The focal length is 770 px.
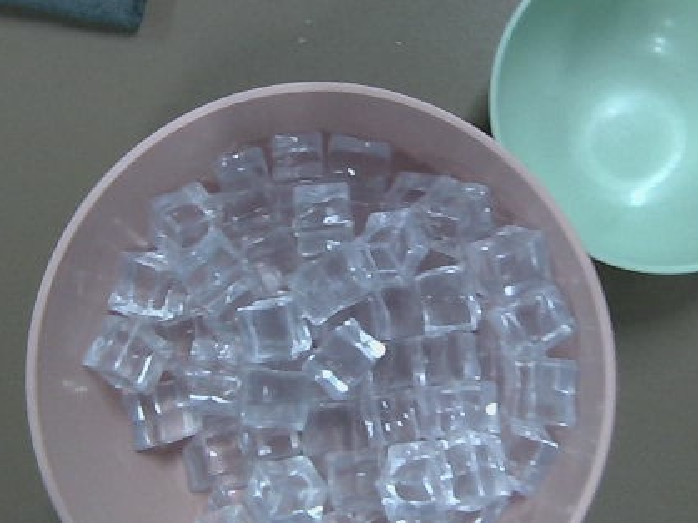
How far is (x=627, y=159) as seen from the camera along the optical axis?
1.111ft

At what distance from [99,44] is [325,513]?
0.24m

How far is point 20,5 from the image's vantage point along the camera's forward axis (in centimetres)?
37.1

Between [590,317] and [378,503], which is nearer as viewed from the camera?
[590,317]

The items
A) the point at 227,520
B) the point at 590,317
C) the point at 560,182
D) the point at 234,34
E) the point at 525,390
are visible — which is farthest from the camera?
the point at 234,34

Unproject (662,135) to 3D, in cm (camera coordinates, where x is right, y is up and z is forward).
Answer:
(14.0, 5.7, 33.8)

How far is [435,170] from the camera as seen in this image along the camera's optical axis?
0.30 metres

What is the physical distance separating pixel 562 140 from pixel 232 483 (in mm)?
202

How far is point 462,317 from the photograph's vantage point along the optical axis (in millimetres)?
290

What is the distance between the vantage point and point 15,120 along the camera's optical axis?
0.38 meters

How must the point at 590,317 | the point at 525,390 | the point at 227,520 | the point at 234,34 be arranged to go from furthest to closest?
1. the point at 234,34
2. the point at 227,520
3. the point at 525,390
4. the point at 590,317

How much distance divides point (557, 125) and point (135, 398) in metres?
0.21

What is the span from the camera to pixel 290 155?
29.5 centimetres

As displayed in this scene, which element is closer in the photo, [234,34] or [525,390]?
[525,390]

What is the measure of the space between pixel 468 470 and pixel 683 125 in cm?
18.2

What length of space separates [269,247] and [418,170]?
66 mm

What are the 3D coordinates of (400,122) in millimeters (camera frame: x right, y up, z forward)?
(19, 50, 277)

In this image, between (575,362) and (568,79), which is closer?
(575,362)

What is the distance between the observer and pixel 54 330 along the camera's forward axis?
0.28 m

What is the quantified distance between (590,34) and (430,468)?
195 millimetres

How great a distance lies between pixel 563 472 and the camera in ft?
0.87

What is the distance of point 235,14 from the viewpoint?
14.53 inches

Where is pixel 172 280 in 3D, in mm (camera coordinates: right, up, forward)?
(-68, -7, 303)
